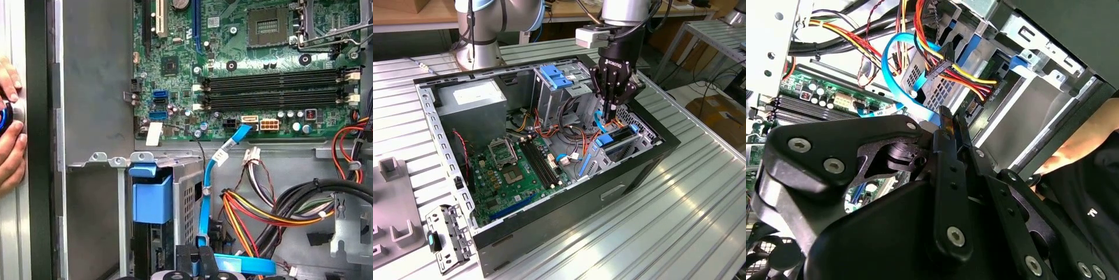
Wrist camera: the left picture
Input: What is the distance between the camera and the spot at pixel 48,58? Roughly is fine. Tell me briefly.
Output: Maybe 19 cm.
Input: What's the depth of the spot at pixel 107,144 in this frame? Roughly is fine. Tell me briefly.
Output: It's roughly 29 cm from the lens.
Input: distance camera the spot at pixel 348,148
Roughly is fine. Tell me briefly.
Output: It's roughly 27 cm from the lens.
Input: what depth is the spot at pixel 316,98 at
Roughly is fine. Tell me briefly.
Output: Looks like 28 cm.
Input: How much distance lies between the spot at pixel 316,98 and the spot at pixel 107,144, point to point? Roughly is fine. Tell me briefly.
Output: About 22 cm apart.
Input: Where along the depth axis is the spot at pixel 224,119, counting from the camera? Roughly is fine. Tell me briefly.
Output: Roughly 30 cm from the viewpoint.
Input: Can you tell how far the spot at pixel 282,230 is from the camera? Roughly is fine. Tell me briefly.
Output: About 27 cm from the camera.
